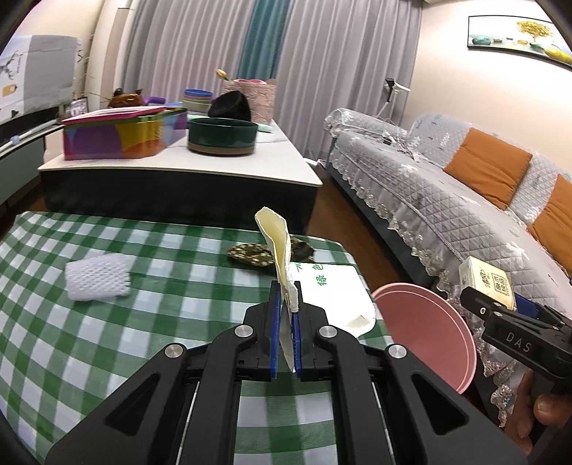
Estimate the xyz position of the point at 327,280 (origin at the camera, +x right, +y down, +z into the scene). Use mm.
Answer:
(37, 43, 196)

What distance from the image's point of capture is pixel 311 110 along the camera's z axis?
1894mm

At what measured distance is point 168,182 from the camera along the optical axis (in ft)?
1.028

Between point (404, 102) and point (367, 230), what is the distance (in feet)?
5.783

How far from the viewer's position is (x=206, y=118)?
425 mm

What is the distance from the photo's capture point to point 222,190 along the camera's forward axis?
336 mm

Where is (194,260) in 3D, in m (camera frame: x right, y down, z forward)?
(-0.127, 0.040, 0.295)

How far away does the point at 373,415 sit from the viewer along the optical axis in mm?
40

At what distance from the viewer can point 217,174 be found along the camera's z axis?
1.052 feet

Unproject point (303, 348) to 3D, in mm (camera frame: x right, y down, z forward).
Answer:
(6, 41, 72)

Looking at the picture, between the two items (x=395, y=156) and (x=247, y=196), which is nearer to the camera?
(x=247, y=196)

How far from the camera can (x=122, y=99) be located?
1.168 ft

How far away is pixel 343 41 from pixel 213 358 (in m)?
2.434

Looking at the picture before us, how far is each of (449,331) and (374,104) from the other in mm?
2246

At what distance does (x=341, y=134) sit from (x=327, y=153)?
0.587m

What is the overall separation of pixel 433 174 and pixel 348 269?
0.972m

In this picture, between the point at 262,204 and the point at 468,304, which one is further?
the point at 262,204

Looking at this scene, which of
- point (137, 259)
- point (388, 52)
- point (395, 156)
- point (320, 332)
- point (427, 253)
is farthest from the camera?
point (388, 52)

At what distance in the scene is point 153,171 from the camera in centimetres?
30.0

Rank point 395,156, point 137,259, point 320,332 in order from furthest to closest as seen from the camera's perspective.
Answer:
point 395,156 → point 137,259 → point 320,332

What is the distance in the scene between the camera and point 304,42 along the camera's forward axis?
1515mm

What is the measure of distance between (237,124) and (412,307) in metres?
0.552

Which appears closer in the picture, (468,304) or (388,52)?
(468,304)
